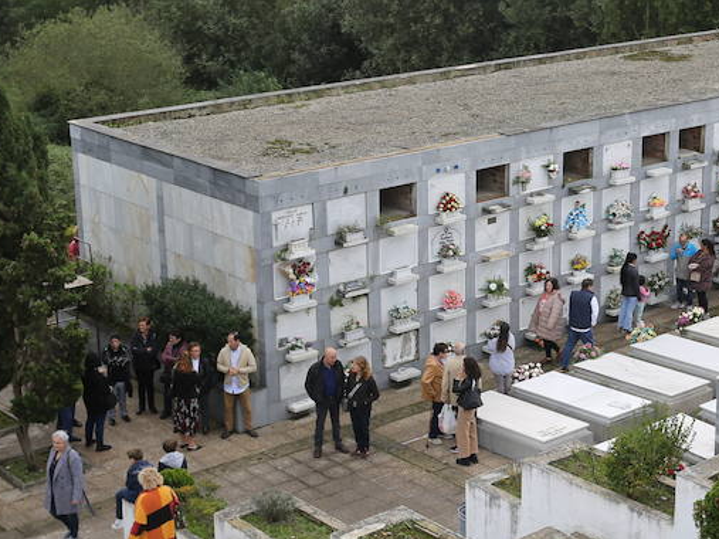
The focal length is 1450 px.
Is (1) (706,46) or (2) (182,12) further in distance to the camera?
(2) (182,12)

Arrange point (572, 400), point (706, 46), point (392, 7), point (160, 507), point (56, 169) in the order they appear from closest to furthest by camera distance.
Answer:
point (160, 507)
point (572, 400)
point (706, 46)
point (56, 169)
point (392, 7)

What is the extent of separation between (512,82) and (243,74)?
1923 centimetres

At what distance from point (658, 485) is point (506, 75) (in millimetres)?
14099

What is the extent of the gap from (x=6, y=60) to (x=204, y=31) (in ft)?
20.6

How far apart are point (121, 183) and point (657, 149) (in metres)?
8.16

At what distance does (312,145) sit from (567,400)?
5437mm

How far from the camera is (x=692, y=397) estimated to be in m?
17.4

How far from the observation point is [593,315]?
19489mm

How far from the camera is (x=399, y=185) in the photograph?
19.6 m

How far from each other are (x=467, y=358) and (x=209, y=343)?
3.49 metres

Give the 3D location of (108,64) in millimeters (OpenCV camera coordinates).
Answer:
(-6870, -5672, 41095)

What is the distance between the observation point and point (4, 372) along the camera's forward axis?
1845 cm

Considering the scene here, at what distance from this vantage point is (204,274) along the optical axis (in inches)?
779

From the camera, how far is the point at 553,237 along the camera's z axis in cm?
2119

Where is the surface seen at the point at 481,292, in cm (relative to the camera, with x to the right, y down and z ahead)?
(175, 33, 2065)

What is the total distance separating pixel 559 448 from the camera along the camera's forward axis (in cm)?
1516

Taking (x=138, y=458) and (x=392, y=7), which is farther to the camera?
(x=392, y=7)

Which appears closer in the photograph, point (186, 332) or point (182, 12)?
point (186, 332)

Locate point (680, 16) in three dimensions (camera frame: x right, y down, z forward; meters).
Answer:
(7.95, -6.30, 35.36)

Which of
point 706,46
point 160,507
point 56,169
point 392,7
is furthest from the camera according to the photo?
point 392,7

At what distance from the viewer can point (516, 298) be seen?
21.0m

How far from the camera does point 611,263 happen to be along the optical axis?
2205cm
